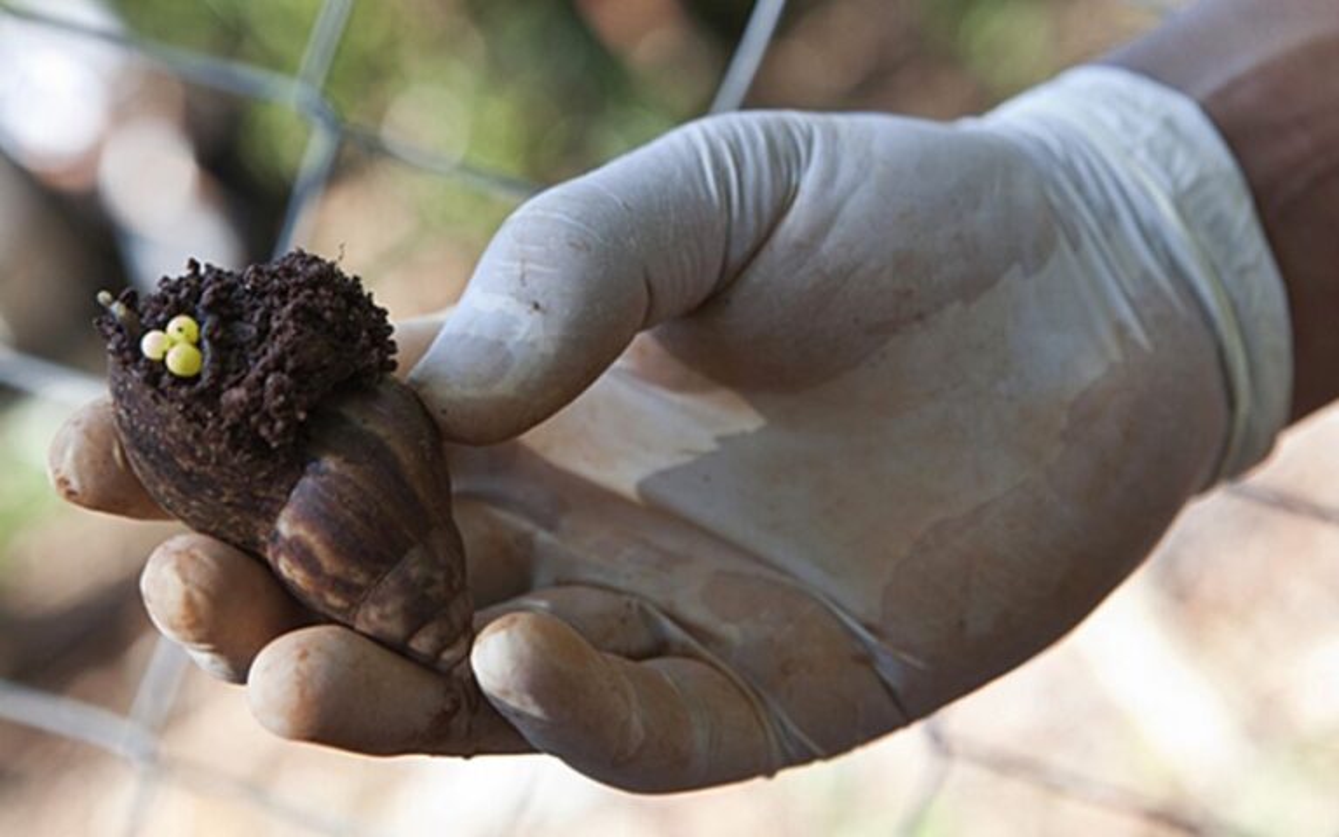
Q1. Which one's further back, the white latex glove or the snail shell?
A1. white latex glove

Q2. Compute the depth of point (583, 708) in camera coordinates. Give it in cm. Roughly is fine. Number only.
A2. 38

Q3. Determine whether point (435, 672) is located at a distance greater than 28 cm from the camera.
A3. Yes.

Q4. Determine the distance from the snail shell at (326, 510) to the white latex glove at (806, 436). Give it in cm. Roughly is fine. Number only.
A4. 11

Q5. the depth at point (1001, 307) (cm)? Roughly is fine. Number only.
A5. 45

Q6. Estimate, in the real 3D scene, the distance from point (1001, 307) to point (583, 708). Give it in cm. Roughly is fine. Number only.
A6. 12

Q7. Using depth, how far is point (804, 600) from point (435, 672) (cm)? Roughly is fine. Number only.
A7. 8

